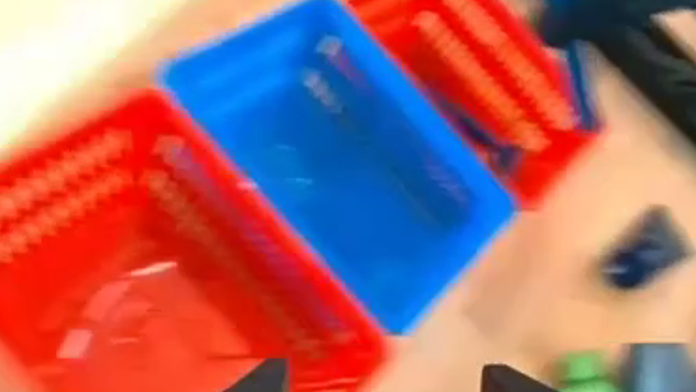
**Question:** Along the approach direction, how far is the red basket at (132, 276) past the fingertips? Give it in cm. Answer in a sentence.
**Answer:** For the fingertips to be even with the red basket at (132, 276), the arm must advance 18.9 centimeters.

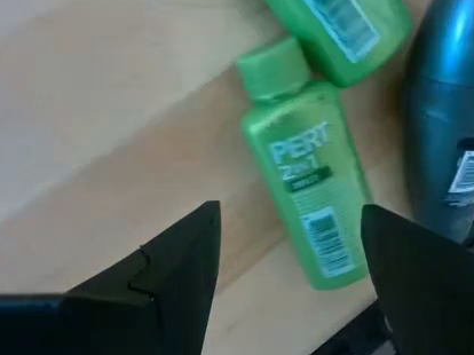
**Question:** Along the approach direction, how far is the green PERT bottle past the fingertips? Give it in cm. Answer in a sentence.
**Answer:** For the fingertips to be even with the green PERT bottle, the arm must advance 2.4 centimeters.

